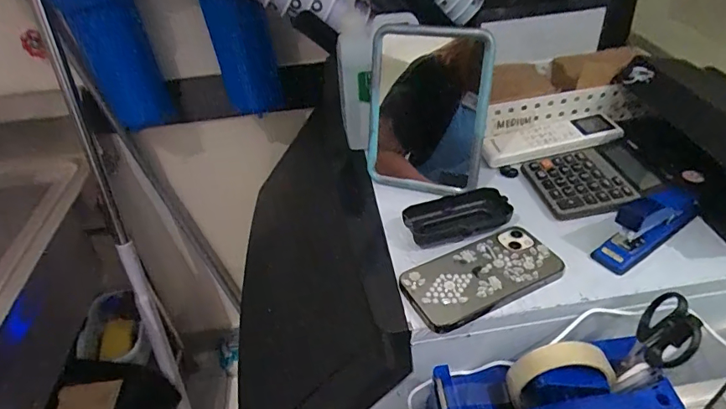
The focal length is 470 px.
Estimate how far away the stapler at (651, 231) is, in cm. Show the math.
Edges: (596, 261), (685, 189)
True span across the line of sight ≈ 11.4 cm
Span in pixels = √((685 - 596)² + (261 - 189)²) = 114 px
Distance = focal length · true span / span in pixels = 470 · 11.4 / 114 = 47.0 cm
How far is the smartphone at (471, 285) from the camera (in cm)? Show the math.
Edges: (412, 308), (550, 249)
True span across the line of sight ≈ 14.2 cm
Span in pixels = √((550 - 412)² + (308 - 249)²) = 150 px
Distance = focal length · true span / span in pixels = 470 · 14.2 / 150 = 44.5 cm
